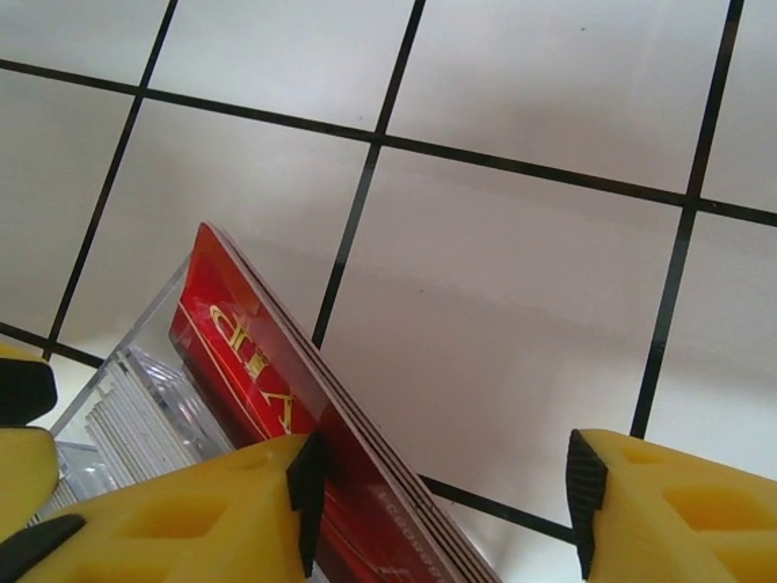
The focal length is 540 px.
Input: What's the approach-axis offset to the red VIP card at 258,353 from the fingertips?
Output: 0.009 m in the pointing direction.
Input: gripper axis vs the red VIP card at 258,353: inside 0.025 m? True or false?
Output: False
